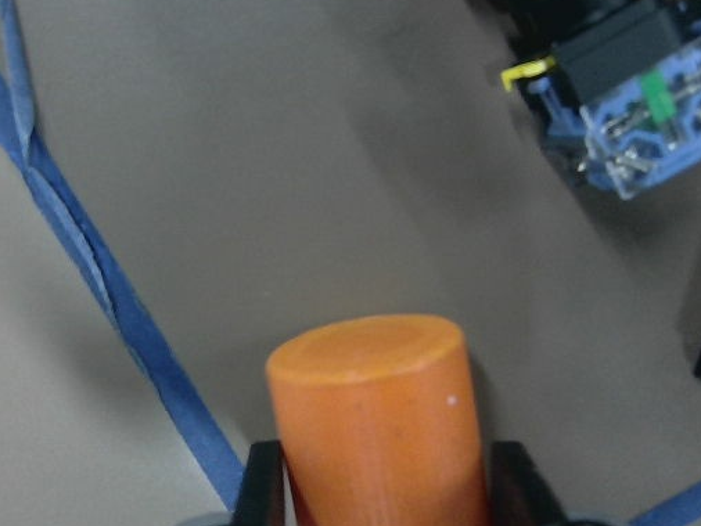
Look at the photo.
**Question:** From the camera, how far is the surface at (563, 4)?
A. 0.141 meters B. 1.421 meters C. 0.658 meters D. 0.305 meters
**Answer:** A

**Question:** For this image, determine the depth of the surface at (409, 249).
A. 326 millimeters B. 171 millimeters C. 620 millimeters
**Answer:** B

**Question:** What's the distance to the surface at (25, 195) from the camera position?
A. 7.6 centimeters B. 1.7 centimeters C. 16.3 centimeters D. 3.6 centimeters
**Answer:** C

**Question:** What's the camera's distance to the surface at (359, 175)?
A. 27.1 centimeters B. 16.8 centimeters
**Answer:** B

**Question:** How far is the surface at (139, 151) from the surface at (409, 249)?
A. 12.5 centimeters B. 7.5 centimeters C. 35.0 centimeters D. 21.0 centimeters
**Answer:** B

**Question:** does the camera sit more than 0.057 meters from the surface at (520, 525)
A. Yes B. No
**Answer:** A

